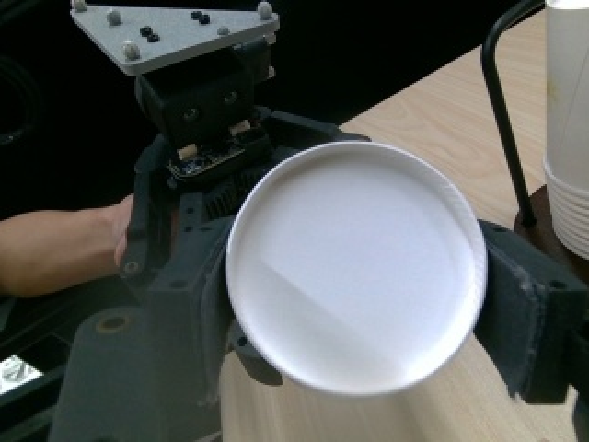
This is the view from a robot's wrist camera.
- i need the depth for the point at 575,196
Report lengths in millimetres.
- That's 179 mm.
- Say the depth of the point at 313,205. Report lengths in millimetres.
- Around 82 mm.
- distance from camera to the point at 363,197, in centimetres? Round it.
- Around 8 cm.
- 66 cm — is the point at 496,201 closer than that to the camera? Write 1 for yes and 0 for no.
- 1
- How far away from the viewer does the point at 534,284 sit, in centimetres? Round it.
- About 7 cm from the camera.
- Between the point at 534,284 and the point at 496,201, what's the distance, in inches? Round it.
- 9 in
